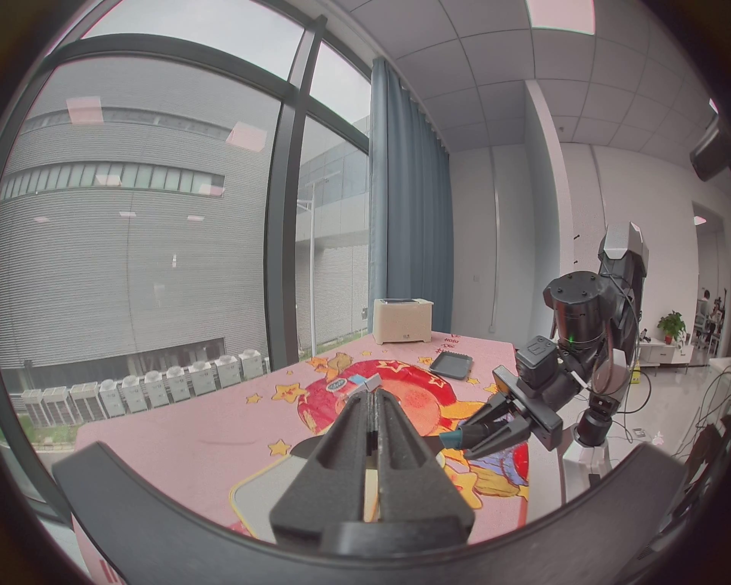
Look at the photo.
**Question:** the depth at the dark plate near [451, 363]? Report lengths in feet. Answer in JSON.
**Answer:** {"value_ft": 1.9}

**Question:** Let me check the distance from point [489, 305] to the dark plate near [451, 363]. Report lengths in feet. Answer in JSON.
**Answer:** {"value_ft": 8.7}

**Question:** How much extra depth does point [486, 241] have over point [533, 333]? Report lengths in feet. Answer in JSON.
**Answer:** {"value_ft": 1.7}

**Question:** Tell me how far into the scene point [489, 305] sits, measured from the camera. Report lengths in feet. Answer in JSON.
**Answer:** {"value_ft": 8.8}

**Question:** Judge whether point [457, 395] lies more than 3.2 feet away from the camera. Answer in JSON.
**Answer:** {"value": false}

